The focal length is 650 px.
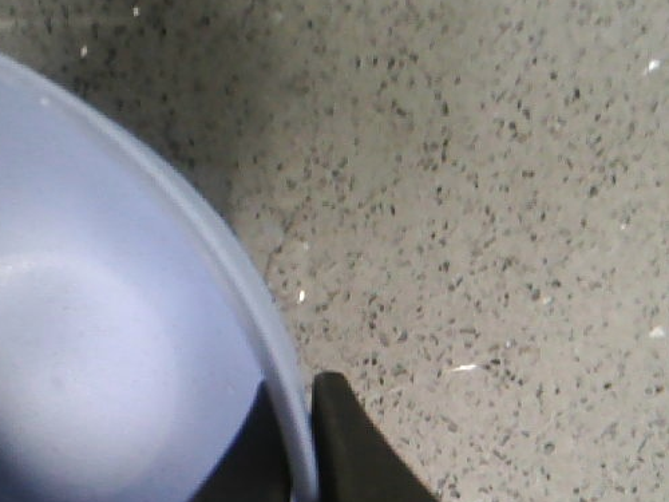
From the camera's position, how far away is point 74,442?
5.82 inches

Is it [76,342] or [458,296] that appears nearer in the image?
[76,342]

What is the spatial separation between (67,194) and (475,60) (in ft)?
0.404

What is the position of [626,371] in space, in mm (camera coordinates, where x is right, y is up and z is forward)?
(86, -35, 198)

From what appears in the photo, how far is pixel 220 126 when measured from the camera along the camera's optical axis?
192 mm

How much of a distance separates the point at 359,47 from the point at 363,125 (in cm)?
2.3

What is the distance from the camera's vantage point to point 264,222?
19.3 centimetres

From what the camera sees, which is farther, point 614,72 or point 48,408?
point 614,72

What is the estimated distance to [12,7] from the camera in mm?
189

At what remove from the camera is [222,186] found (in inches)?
7.57

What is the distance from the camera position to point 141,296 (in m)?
0.142

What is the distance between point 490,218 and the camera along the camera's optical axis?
19.6 cm

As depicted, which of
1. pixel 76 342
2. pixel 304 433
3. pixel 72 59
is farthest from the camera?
pixel 72 59

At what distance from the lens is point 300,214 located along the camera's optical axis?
193mm

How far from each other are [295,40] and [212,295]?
95mm

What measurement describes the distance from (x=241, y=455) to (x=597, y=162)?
0.496 feet

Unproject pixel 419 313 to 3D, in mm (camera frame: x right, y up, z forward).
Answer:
(25, -19, 196)

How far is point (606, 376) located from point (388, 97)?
10.4 cm

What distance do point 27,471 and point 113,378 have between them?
0.095 feet

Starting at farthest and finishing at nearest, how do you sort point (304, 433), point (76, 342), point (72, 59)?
point (72, 59)
point (76, 342)
point (304, 433)

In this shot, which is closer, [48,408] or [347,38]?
[48,408]

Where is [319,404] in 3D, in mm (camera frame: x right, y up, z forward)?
(-2, -23, 100)

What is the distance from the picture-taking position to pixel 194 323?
0.448 feet
